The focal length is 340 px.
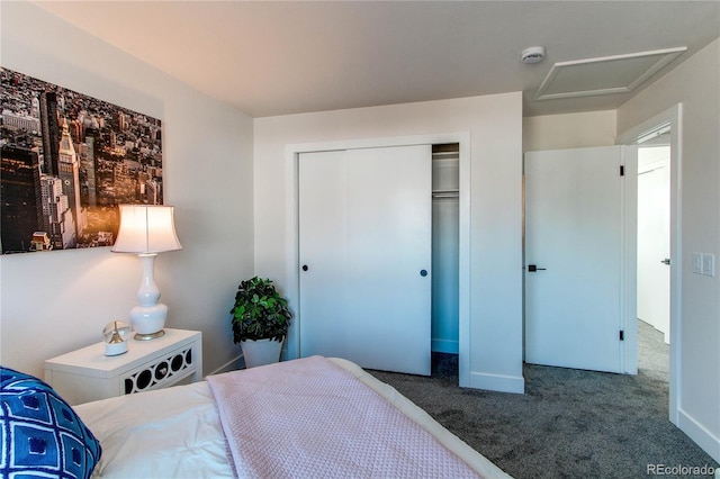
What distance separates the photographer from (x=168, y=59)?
210cm

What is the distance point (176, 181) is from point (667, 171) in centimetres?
508

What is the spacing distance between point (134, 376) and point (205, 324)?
1.11 m

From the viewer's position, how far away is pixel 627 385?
276 cm

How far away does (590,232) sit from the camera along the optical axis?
10.1 ft

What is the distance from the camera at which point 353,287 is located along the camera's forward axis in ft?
10.3

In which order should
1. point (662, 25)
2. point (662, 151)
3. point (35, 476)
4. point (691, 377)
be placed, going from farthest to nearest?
point (662, 151) > point (691, 377) > point (662, 25) > point (35, 476)

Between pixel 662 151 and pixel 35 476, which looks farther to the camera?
pixel 662 151

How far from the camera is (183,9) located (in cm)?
161

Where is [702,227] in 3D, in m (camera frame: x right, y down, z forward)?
(2.02, -0.07, 1.98)

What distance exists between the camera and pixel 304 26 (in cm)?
175

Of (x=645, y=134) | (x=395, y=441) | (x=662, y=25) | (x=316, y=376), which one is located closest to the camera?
(x=395, y=441)

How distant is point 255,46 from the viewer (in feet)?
6.41

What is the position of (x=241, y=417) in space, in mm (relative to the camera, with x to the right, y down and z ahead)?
(-396, 595, 1121)

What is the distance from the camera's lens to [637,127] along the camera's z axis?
2.71 metres

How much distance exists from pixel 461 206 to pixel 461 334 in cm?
107

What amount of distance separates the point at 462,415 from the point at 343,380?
1.40 m

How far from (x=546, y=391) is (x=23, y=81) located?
3.74 meters

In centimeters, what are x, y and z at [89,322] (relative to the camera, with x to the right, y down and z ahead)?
(-146, 45, 181)

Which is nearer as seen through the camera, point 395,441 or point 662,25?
point 395,441

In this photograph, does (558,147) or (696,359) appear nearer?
(696,359)

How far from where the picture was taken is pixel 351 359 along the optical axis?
318 cm

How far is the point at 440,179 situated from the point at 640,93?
1.70 m
